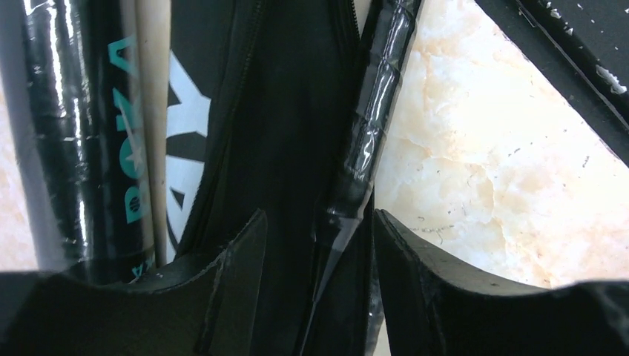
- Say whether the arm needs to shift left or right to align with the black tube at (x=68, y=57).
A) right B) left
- B) left
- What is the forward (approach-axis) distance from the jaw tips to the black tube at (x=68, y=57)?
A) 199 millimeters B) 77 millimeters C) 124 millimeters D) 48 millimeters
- B) 77 millimeters
